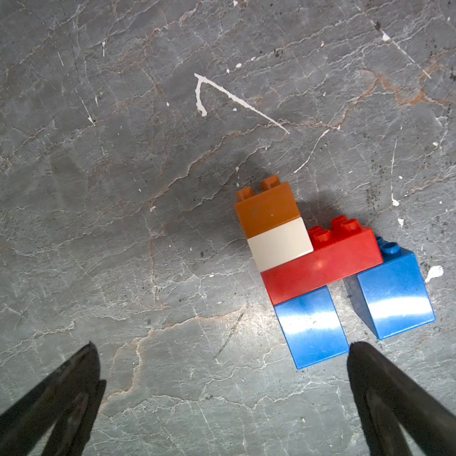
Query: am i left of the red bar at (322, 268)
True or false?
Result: true
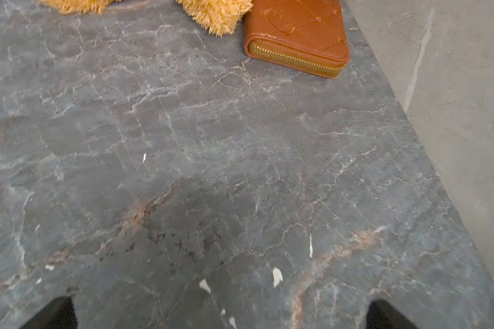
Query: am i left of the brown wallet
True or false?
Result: true
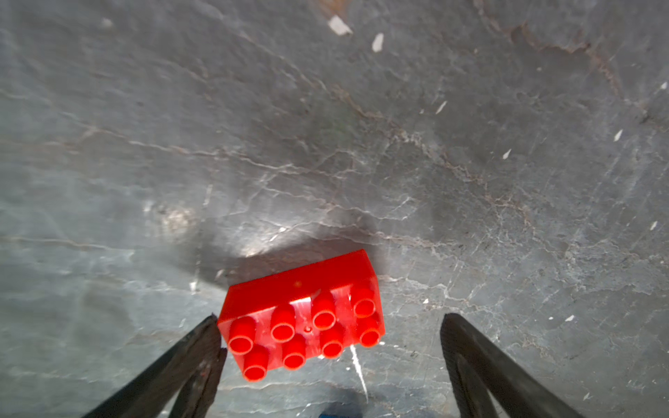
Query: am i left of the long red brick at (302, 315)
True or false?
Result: false
